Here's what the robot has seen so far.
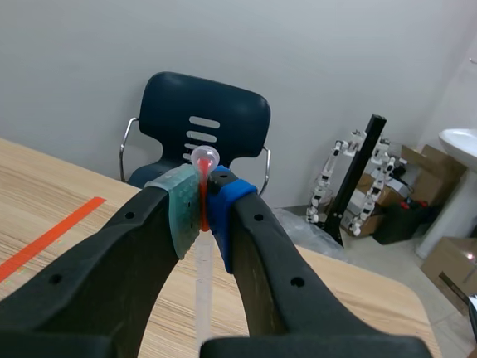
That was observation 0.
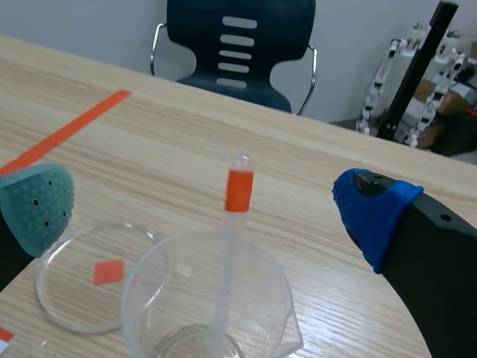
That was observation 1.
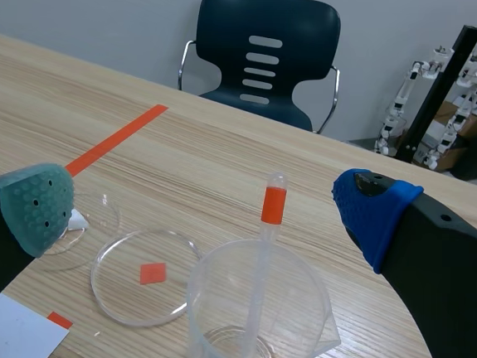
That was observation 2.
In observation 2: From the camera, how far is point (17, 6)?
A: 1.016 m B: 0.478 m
A
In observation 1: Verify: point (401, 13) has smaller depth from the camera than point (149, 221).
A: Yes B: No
B
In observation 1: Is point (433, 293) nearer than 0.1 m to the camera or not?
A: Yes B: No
A
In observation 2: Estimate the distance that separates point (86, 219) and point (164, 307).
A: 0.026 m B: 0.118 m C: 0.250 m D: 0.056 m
B
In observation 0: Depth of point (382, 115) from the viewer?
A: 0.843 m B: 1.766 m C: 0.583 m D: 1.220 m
B
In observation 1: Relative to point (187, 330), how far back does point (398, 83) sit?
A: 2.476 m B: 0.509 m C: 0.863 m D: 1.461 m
D
